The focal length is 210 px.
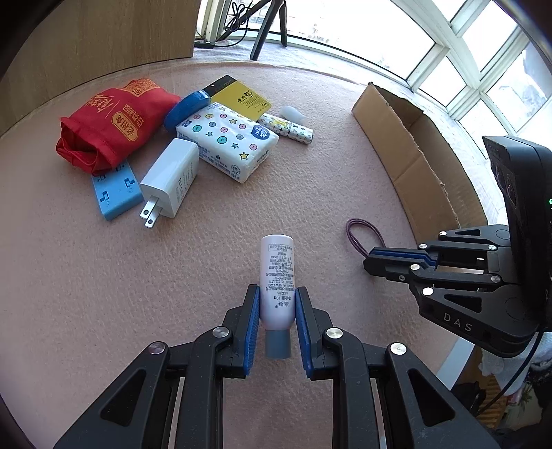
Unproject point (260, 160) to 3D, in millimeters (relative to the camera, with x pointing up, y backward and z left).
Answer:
(63, -170, 14)

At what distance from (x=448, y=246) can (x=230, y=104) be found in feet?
0.829

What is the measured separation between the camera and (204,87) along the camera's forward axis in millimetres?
217

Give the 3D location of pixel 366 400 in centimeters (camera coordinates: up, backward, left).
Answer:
(-4.9, -4.4, -2.6)

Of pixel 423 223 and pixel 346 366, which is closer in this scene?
pixel 346 366

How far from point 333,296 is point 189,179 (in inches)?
5.57

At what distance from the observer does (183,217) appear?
0.146m

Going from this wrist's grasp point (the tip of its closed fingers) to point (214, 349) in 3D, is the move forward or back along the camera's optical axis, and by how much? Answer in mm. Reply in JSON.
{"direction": "back", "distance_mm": 61}

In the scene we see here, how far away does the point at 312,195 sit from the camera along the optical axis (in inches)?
7.51

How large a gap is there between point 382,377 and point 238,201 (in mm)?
151

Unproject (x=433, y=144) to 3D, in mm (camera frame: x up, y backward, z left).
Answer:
(172, -295, -298)

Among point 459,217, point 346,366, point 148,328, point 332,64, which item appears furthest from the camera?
point 332,64

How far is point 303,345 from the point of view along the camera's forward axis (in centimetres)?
8.1

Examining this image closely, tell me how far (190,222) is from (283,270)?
78 mm

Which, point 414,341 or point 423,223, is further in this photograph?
point 423,223

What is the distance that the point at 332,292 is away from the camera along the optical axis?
0.159 m

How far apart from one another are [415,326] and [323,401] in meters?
0.122

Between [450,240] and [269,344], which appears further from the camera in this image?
[450,240]

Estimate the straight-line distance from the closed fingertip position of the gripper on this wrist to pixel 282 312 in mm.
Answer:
24

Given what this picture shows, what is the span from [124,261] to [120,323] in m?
0.043

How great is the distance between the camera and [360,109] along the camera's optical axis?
268 millimetres

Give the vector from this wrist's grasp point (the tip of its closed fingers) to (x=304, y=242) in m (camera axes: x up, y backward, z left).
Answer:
(0.029, -0.038, -0.022)

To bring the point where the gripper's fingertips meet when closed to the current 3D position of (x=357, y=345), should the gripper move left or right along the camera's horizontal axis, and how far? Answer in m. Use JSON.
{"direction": "right", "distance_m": 0.031}

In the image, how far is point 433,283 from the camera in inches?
4.15

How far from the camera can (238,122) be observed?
0.162m

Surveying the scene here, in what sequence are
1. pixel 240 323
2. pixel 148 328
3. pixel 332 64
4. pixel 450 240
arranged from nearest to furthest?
1. pixel 240 323
2. pixel 148 328
3. pixel 450 240
4. pixel 332 64

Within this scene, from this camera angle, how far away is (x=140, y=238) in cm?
13.0
